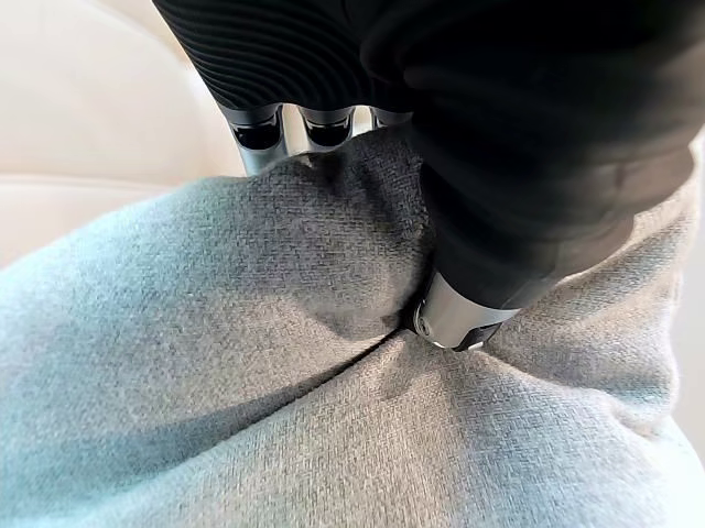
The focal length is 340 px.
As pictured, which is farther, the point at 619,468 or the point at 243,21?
the point at 619,468

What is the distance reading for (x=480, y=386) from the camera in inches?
3.77

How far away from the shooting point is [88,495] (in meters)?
0.080

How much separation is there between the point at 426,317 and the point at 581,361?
4.8cm

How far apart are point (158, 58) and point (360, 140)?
48.8cm

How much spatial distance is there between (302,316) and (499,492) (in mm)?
63

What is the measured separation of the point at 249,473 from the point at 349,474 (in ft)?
0.072

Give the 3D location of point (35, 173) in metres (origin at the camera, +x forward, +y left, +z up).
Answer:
(0.302, 0.282, 0.095)

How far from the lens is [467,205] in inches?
2.53

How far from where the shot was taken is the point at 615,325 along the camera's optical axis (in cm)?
9.6

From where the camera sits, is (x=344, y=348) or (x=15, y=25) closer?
(x=344, y=348)

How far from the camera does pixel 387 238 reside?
72mm

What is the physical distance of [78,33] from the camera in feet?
1.114

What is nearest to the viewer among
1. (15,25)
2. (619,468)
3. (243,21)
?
(243,21)

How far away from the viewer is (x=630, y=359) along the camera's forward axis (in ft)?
0.318

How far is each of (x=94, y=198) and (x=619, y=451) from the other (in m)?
0.434

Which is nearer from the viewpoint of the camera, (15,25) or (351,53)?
(351,53)

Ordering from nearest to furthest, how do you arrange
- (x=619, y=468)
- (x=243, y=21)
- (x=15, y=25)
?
(x=243, y=21)
(x=619, y=468)
(x=15, y=25)

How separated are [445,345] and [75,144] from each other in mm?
407

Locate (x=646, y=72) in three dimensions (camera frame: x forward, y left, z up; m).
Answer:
(0.042, -0.035, 0.025)

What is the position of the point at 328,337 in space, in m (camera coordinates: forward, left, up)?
(0.082, 0.007, -0.013)

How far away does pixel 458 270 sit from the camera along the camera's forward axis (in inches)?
2.72

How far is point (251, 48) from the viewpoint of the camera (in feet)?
0.231
